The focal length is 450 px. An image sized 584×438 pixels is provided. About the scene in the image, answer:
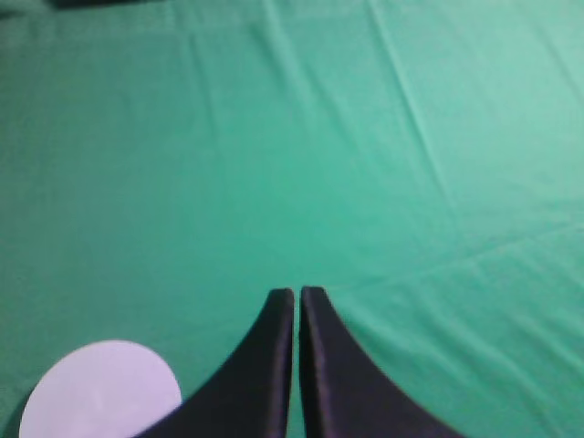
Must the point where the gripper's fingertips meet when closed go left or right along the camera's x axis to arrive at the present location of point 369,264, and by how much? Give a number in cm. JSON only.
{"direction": "right", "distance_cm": 7.5}

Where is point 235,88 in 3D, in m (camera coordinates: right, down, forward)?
(-0.063, -0.130, 0.505)

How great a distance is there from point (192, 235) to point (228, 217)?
0.130ft

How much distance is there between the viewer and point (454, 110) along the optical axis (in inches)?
21.09

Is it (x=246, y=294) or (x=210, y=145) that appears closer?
(x=246, y=294)

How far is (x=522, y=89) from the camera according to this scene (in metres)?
0.563

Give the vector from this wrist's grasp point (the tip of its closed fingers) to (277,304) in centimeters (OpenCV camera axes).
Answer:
(-0.6, -0.8, -1.6)

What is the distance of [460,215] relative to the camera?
483 mm

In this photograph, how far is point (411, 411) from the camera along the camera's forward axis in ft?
0.220

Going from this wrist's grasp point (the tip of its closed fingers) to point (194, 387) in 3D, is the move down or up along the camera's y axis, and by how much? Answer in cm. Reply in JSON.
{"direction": "down", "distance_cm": 12.5}

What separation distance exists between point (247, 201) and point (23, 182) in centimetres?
21.3

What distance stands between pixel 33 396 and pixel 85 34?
37.1cm

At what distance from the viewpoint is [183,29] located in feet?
1.716

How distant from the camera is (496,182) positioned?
1.660ft

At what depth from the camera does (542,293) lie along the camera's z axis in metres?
0.460

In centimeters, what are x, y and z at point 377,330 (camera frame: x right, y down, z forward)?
(8.0, 11.9, 42.3)

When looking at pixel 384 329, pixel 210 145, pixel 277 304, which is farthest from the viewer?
pixel 210 145

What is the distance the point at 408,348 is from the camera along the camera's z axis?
1.381 ft

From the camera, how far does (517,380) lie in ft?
1.385

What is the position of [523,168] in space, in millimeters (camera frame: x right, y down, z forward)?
(265, -41, 518)

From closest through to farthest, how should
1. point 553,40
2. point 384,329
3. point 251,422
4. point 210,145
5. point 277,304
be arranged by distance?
point 251,422
point 277,304
point 384,329
point 210,145
point 553,40

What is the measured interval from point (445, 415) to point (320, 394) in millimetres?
388

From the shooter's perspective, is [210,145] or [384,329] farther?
[210,145]

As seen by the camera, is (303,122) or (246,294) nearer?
(246,294)

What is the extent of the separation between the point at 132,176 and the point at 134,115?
0.071 metres

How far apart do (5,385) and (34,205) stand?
15.7 centimetres

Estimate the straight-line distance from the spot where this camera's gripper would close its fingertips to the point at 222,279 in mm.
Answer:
312
